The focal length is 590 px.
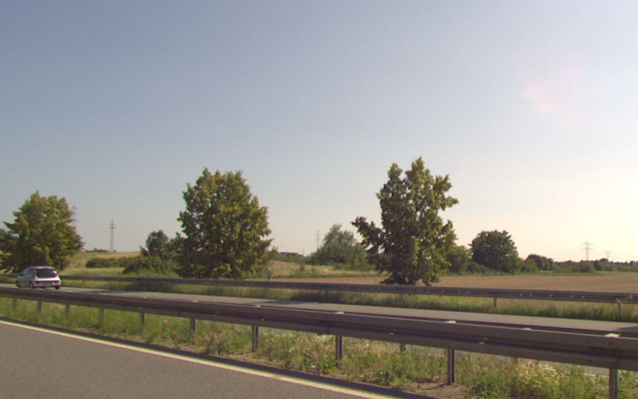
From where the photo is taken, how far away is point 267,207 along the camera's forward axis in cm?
3766

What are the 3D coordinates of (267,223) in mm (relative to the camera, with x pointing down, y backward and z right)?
(1516, -37413, -3179)

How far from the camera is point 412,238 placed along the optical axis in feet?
79.6

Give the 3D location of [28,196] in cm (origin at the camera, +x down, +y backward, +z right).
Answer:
(-9, -5920, -2731)

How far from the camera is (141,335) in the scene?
1193cm

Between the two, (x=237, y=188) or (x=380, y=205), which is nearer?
(x=380, y=205)

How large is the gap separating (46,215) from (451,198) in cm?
4448

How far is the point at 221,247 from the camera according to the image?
1474 inches

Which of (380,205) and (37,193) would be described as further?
(37,193)

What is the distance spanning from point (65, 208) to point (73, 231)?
9.27 ft

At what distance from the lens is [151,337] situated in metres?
12.0

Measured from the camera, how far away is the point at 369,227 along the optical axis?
83.5ft

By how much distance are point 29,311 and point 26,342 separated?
7232 mm

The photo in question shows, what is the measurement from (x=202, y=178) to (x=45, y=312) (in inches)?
837

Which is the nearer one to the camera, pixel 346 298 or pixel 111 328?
pixel 111 328

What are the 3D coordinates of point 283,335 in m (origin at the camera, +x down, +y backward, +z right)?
(2.74, -12.11, -0.72)

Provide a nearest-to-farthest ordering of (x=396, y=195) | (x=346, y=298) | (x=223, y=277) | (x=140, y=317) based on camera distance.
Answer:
(x=140, y=317) < (x=346, y=298) < (x=396, y=195) < (x=223, y=277)

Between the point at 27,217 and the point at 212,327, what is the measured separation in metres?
52.3

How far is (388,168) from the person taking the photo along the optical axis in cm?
2704

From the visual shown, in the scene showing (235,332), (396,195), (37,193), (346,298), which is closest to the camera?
(235,332)

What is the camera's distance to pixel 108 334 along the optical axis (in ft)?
39.8

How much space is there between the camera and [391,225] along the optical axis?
26.1 m

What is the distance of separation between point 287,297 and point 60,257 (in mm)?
40753
